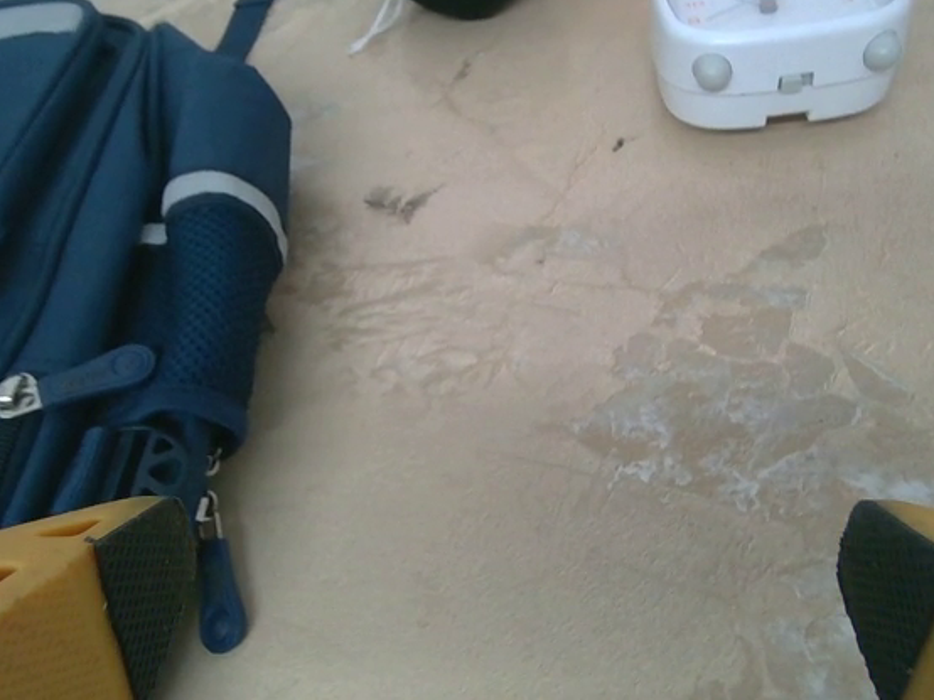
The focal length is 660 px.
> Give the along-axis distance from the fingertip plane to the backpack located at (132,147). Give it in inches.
about 6.6 inches
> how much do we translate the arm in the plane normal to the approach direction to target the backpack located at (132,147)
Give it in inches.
left 5.6 inches; up 0.6 inches
